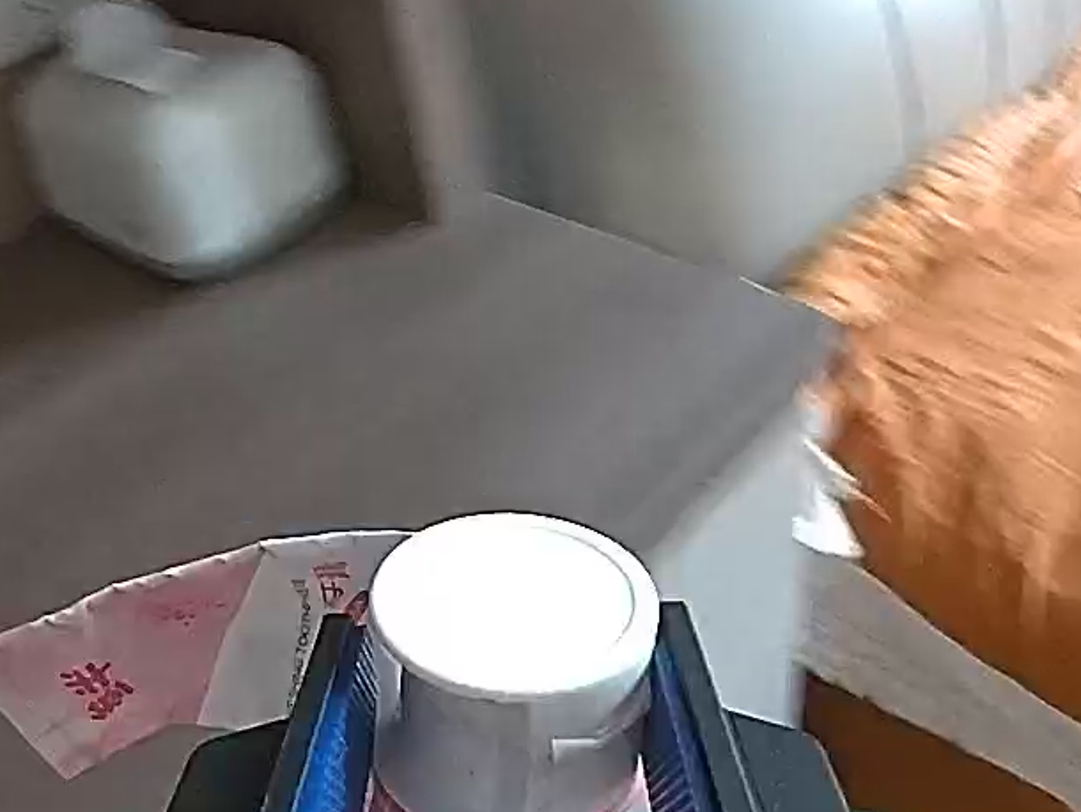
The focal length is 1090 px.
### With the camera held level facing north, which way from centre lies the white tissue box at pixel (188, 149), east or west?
west

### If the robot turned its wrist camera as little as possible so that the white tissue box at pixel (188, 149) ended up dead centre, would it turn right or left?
left

